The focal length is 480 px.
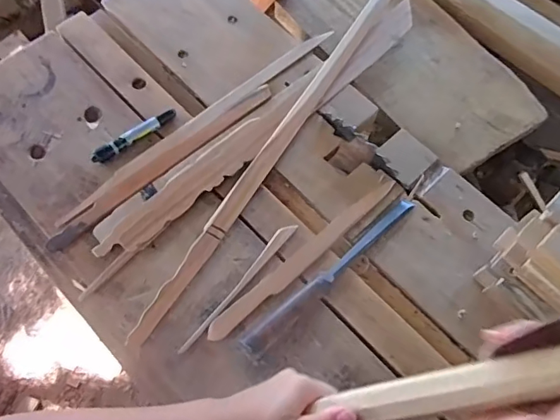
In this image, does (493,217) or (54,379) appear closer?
(493,217)

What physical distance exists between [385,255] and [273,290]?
158mm

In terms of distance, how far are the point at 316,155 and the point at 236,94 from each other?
156 mm

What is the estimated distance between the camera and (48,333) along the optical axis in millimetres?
1370

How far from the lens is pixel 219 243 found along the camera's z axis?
64.1 cm

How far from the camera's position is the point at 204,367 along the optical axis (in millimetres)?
586

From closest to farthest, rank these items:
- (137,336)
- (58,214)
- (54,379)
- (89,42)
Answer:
1. (137,336)
2. (58,214)
3. (89,42)
4. (54,379)

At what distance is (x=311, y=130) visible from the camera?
28.72 inches

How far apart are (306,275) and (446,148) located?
12.25 inches

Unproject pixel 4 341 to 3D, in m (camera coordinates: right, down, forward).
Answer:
(-0.770, 0.369, 1.352)

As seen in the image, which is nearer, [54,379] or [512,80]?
[512,80]

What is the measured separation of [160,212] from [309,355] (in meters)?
0.270

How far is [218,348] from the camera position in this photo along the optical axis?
1.948ft

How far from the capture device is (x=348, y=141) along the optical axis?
2.416ft

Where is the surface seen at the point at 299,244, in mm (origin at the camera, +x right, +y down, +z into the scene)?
(26, 46, 650)

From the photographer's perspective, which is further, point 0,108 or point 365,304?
point 0,108

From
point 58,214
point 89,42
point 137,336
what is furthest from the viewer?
point 89,42

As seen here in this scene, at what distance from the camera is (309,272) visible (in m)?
0.628

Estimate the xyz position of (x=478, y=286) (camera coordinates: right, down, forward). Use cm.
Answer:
(25.8, 9.9, 62.7)

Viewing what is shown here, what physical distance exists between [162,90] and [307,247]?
0.336 meters

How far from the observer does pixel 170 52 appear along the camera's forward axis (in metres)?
0.769

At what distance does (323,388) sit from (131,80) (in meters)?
0.545

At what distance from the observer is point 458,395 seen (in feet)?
1.147
